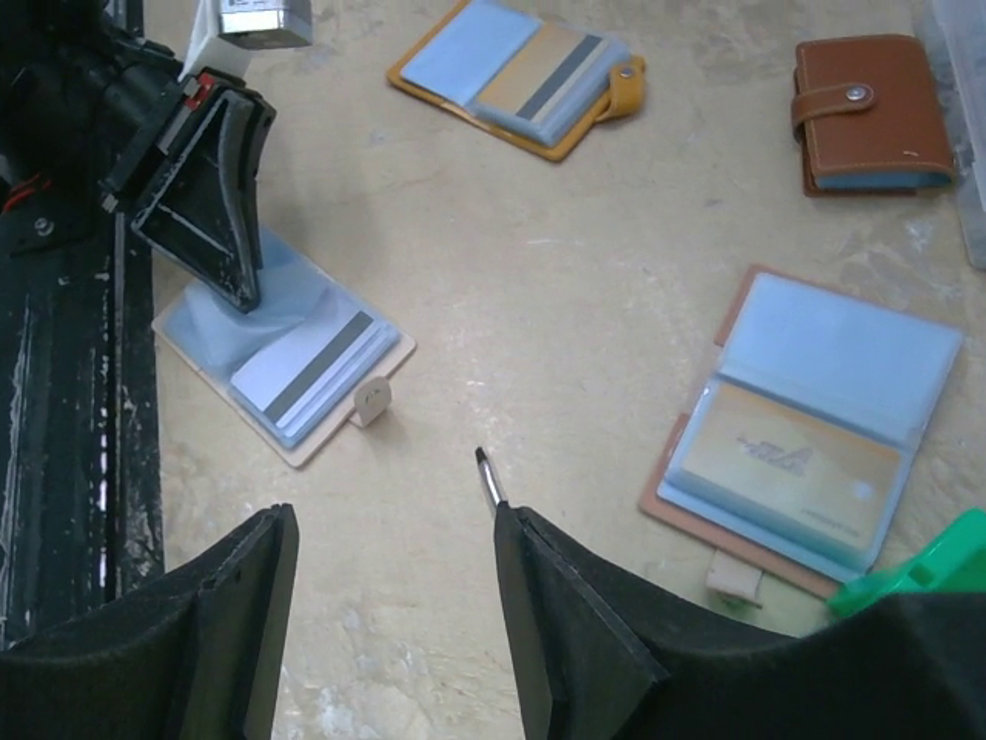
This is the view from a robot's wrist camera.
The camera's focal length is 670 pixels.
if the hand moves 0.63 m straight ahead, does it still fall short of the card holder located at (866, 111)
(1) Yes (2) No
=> 2
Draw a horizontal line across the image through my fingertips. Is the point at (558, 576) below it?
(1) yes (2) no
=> 1
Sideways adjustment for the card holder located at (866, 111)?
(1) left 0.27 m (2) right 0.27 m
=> 2
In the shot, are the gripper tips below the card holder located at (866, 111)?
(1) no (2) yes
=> 2
